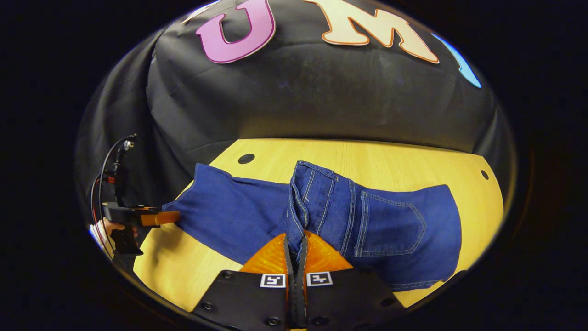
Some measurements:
| depth reading for the spot at pixel (271, 265) (inches) | 3.2 |
